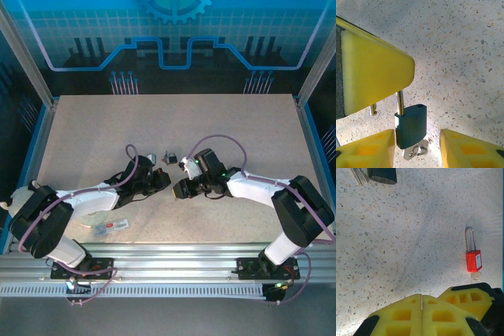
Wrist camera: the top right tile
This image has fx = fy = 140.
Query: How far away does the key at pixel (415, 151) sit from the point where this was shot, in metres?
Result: 0.143 metres
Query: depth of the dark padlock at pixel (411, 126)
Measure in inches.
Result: 3.3 inches
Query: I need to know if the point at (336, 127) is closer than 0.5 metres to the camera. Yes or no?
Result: yes
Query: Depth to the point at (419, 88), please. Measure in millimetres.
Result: 167 millimetres
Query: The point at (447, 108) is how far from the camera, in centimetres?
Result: 14.6 centimetres
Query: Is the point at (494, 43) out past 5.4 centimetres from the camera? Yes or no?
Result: yes
